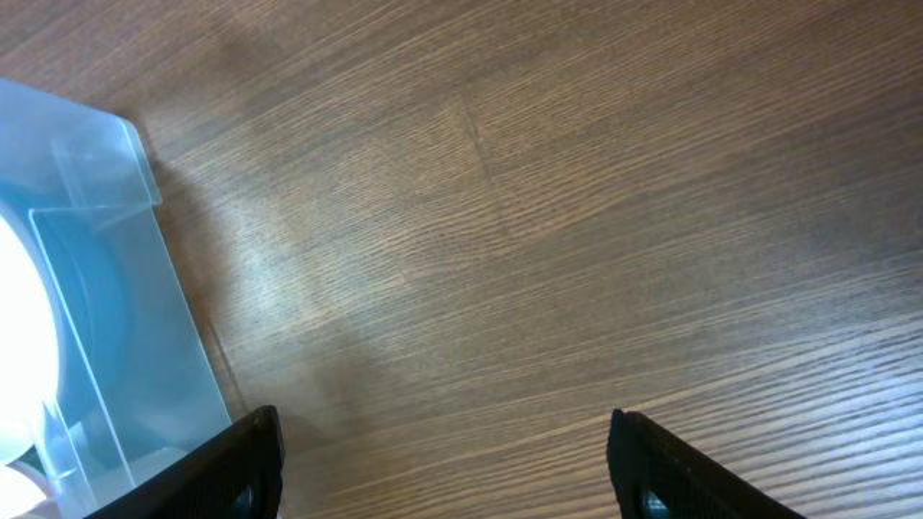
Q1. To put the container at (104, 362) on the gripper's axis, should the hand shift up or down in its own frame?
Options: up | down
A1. down

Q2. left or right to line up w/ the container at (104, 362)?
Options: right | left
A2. left

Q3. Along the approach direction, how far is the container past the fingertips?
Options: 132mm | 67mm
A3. 132mm

